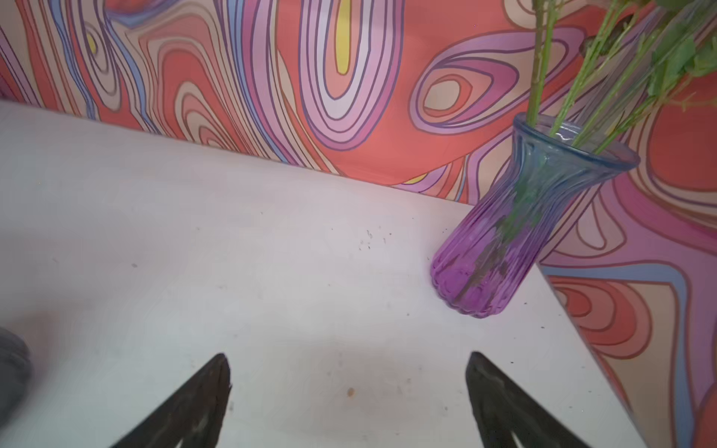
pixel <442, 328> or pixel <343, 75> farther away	pixel <343, 75>
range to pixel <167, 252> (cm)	32.2
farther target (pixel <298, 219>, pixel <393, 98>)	pixel <393, 98>
